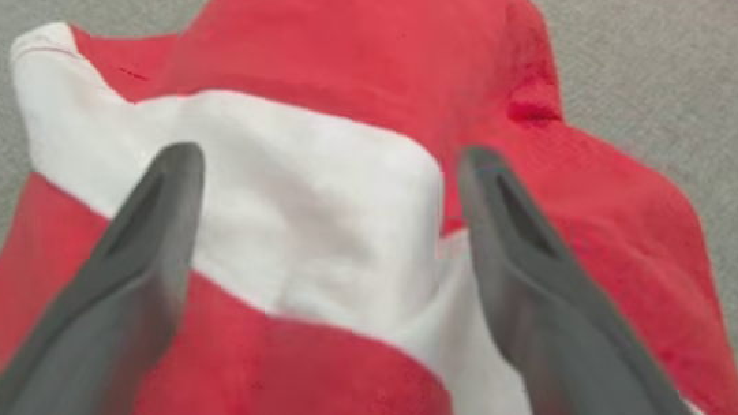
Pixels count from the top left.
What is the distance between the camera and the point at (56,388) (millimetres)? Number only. 67
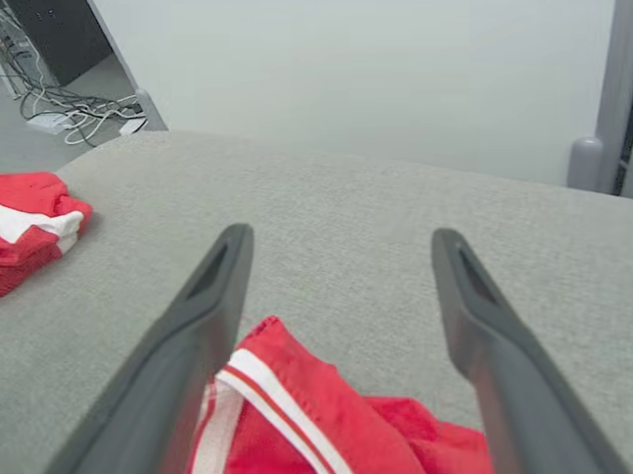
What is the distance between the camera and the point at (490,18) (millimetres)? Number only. 523
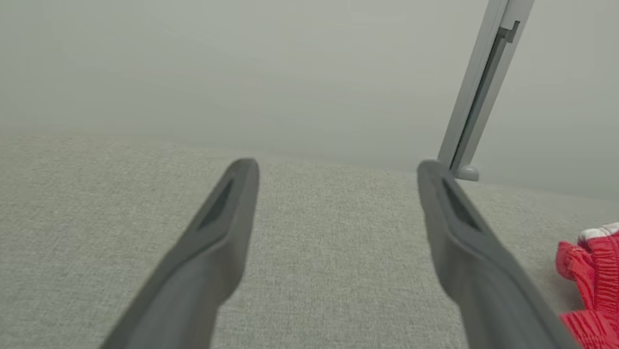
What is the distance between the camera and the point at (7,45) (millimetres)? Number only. 668
